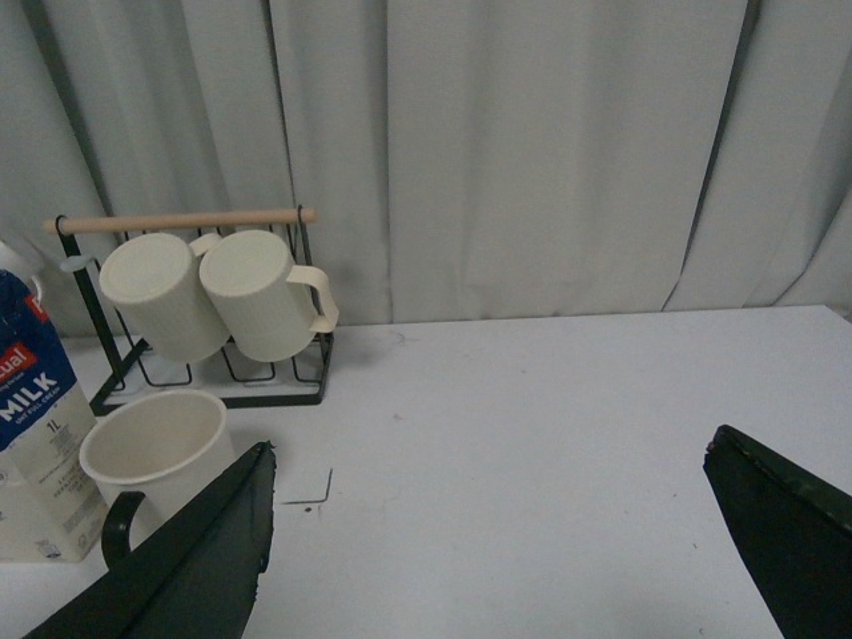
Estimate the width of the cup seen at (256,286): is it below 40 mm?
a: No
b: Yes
a

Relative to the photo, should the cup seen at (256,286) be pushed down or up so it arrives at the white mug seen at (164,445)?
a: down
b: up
a

